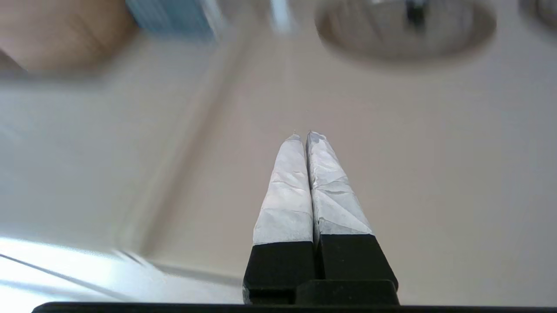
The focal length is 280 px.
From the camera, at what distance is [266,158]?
14.33 inches

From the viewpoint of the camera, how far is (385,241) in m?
0.288

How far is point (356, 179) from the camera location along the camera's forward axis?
33.4 centimetres
